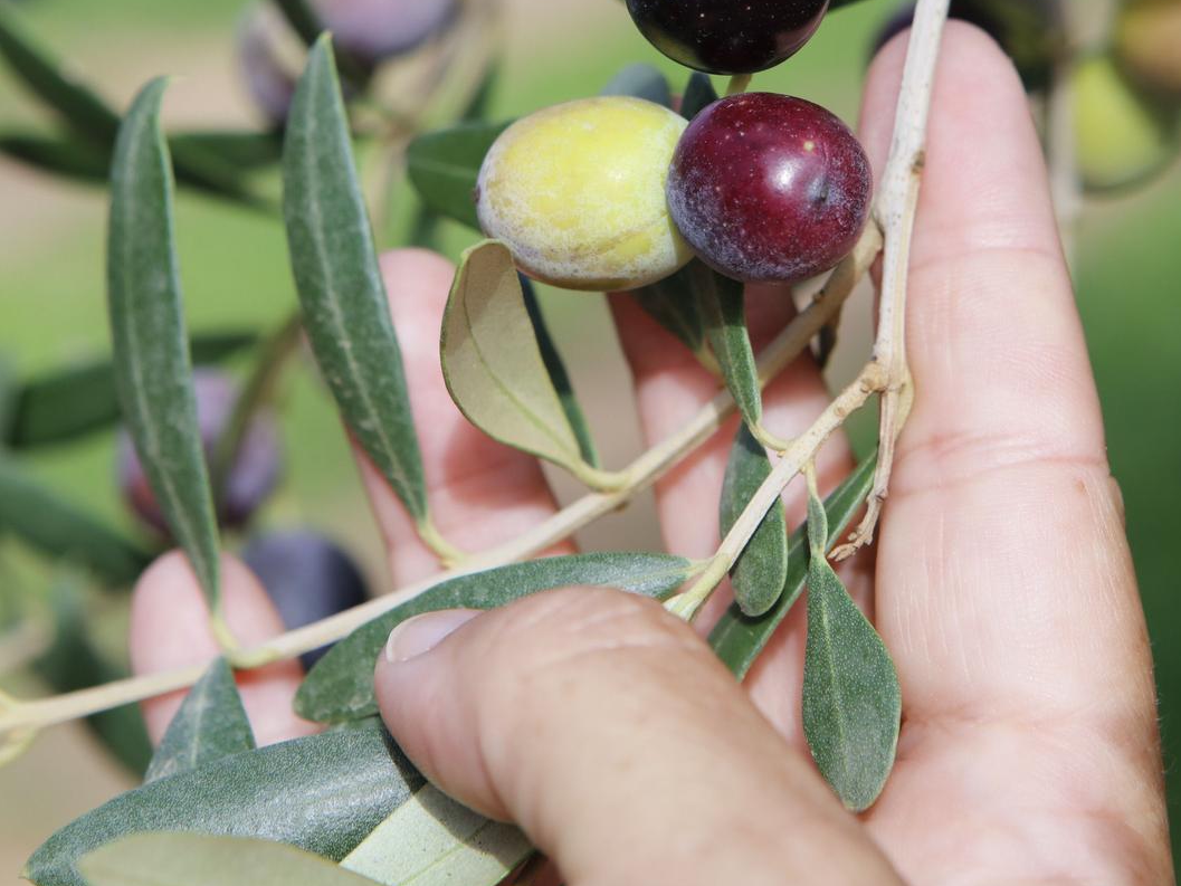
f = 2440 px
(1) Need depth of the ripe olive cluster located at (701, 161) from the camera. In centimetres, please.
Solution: 20.6 centimetres
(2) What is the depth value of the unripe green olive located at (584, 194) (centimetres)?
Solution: 21.3 centimetres
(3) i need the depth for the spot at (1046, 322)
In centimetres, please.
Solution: 25.4 centimetres
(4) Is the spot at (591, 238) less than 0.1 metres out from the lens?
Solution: No
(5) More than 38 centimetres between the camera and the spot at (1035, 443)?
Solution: No
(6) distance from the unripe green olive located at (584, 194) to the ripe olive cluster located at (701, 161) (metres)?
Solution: 0.013 metres
